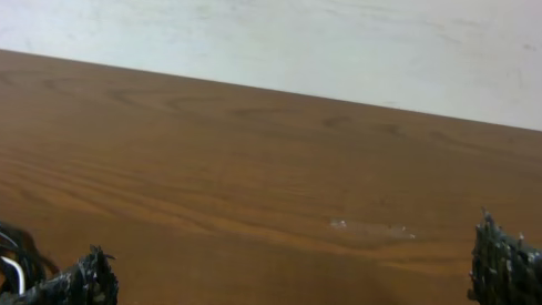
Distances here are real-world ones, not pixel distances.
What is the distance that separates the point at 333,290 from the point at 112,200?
227 mm

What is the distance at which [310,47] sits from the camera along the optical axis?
574 millimetres

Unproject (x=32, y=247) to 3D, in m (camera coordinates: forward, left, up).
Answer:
(0.303, 0.197, -0.079)

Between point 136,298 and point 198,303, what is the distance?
46mm

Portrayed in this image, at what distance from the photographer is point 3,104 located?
1.642 ft

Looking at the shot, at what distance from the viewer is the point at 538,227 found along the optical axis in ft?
1.225

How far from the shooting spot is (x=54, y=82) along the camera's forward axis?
572 millimetres

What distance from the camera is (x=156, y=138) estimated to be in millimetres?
461

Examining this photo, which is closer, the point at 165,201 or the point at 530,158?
the point at 165,201

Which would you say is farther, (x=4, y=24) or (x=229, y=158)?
(x=4, y=24)

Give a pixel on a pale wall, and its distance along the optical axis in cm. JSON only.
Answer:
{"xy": [285, 13], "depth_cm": 55.5}

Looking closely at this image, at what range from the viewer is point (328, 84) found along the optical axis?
0.599m

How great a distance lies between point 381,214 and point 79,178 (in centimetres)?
31.9

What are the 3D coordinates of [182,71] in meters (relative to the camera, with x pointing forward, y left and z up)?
(0.632, 0.155, 0.142)

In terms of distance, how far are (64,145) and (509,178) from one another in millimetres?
551

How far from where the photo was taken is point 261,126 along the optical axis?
1.671ft

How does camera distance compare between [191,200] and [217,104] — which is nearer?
[191,200]

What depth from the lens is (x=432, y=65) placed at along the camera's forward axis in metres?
0.556
